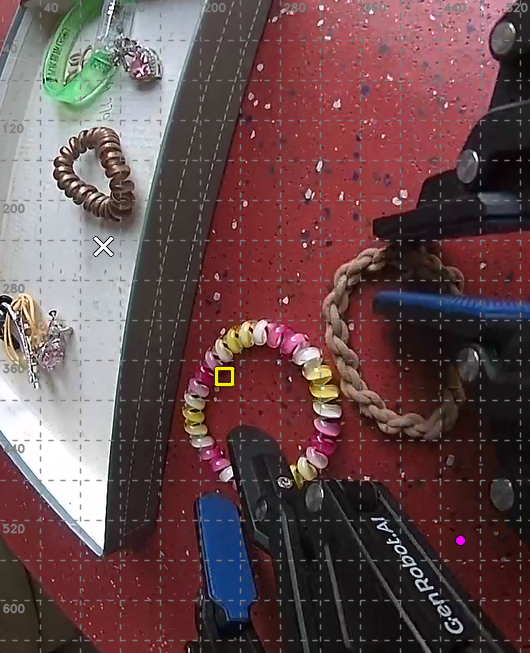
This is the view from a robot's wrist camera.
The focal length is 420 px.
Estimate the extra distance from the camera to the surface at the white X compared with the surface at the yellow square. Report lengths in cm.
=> Around 2.7cm
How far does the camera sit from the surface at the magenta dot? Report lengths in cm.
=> Around 12.3cm
